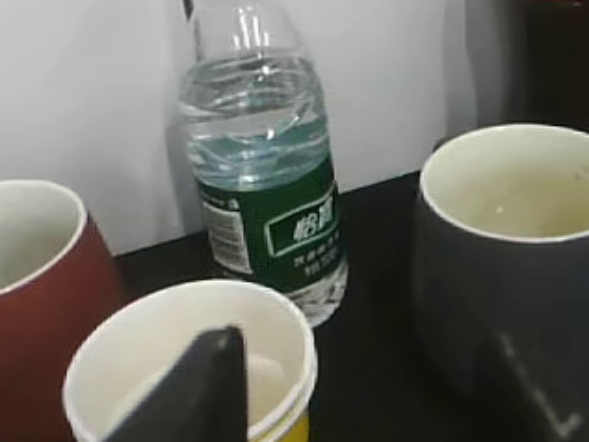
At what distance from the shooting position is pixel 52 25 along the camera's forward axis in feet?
1.292

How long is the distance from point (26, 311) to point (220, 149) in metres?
0.089

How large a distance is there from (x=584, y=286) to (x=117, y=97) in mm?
226

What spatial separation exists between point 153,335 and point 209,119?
9.2 cm

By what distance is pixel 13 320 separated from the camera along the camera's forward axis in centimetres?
30.5

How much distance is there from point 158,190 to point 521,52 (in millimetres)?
186

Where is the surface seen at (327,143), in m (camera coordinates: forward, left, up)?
(0.363, -0.013, 0.031)

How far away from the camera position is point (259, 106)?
1.105ft

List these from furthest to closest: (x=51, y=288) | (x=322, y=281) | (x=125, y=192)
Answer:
(x=125, y=192) > (x=322, y=281) > (x=51, y=288)

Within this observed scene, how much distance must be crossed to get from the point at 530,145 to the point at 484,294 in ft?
0.245

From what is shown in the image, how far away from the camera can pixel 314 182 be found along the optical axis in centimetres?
35.6

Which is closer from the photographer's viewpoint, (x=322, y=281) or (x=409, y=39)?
(x=322, y=281)

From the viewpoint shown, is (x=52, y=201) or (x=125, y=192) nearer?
(x=52, y=201)

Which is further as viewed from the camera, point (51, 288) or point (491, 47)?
point (491, 47)

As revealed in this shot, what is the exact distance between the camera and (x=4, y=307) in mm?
302

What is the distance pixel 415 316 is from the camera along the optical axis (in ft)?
1.145

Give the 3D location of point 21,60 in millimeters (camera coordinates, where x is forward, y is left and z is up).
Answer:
(398, 118, 70)

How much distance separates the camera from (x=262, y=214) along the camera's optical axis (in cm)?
35.1

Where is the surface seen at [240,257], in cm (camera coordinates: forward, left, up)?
(36.5, 2.1, -1.4)

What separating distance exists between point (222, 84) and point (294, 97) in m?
0.027

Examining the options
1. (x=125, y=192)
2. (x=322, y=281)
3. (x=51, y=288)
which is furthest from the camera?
(x=125, y=192)

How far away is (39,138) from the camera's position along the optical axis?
41.8 centimetres

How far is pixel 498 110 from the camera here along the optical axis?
48.8 cm
